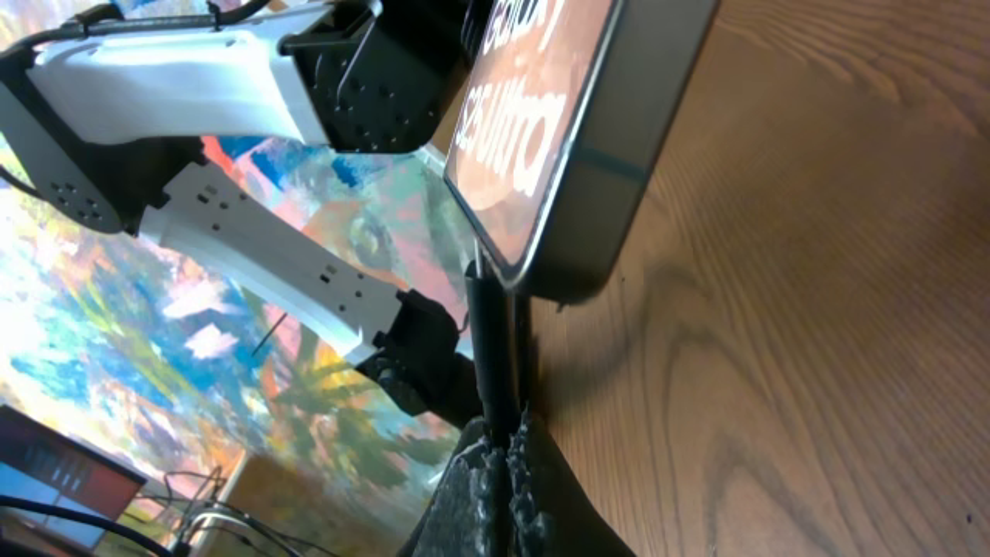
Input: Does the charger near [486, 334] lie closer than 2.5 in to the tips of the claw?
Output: yes
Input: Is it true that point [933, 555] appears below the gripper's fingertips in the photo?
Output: yes
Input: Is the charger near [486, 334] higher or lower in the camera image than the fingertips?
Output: higher
